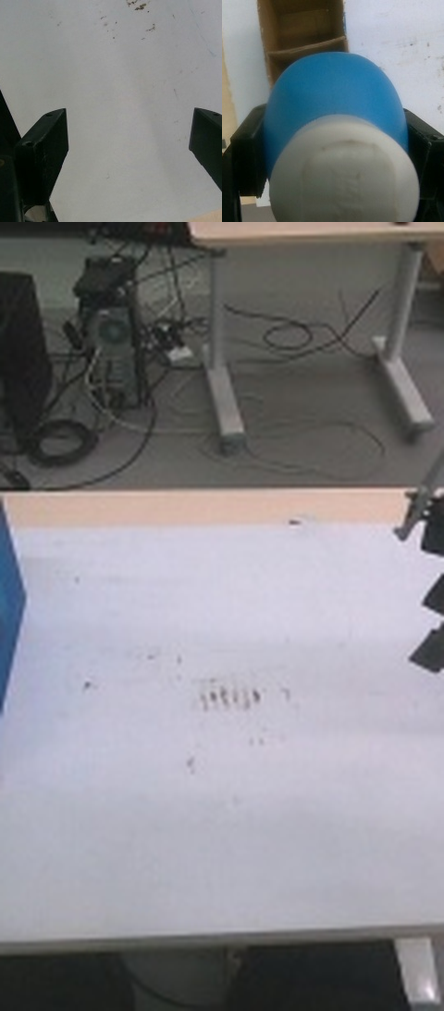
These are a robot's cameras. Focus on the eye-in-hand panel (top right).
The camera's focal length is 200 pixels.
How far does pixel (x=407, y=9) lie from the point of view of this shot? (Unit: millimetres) Approximately 398 mm
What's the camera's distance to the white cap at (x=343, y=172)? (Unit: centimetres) Approximately 5.7 cm
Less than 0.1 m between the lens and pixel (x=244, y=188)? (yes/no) Yes
